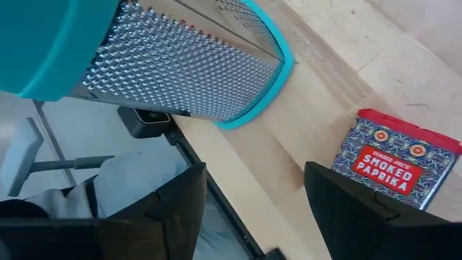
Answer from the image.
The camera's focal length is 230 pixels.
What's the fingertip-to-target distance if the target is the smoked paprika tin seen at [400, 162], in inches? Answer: Around 4.2 inches
